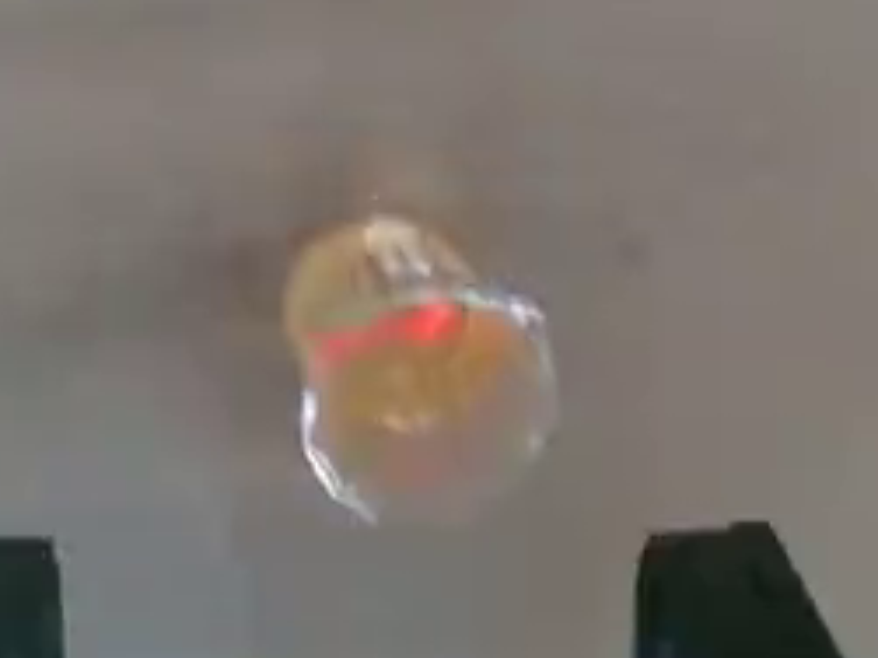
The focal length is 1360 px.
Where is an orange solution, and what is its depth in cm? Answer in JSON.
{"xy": [418, 372], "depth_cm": 47.9}
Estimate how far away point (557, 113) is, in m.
0.499
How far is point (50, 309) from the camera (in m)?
0.478
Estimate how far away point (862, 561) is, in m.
0.578
